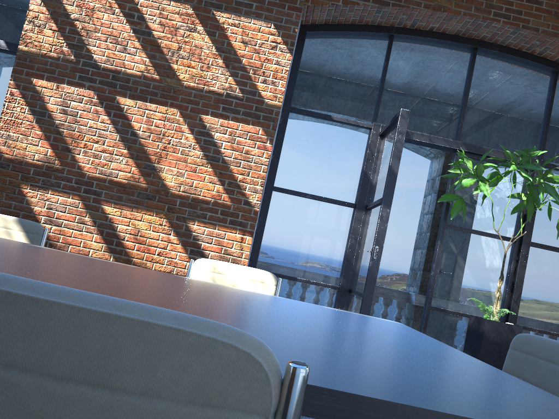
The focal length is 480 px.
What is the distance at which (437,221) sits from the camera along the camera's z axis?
26.2ft

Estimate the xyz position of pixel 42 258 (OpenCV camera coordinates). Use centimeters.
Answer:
(-93, 12, 190)

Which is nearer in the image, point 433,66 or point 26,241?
point 26,241

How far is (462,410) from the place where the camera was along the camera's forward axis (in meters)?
0.81

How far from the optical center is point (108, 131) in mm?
4325

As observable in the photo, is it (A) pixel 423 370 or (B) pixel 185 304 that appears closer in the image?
(A) pixel 423 370

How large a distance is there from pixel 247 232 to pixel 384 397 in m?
3.56

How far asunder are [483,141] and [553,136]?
0.73m

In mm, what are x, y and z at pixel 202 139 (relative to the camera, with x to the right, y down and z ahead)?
(-689, -799, 4347)

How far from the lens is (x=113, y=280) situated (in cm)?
167

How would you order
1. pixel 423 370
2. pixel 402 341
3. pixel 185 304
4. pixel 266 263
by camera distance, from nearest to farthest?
pixel 423 370
pixel 185 304
pixel 402 341
pixel 266 263

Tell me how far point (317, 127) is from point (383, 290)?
13.4ft

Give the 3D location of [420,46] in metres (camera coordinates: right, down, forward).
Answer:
(1.44, -1.87, 4.95)

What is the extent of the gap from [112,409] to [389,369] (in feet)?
2.44

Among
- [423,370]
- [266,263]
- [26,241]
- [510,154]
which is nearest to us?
[423,370]

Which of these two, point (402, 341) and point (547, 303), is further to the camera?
point (547, 303)

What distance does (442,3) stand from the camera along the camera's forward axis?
14.8ft

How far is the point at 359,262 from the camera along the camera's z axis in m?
4.62

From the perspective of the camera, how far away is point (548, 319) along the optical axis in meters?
4.82

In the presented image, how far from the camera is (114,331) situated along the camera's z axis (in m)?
0.44

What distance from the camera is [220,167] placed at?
14.2ft

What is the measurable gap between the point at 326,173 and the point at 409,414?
4173mm

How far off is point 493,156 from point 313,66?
2019mm
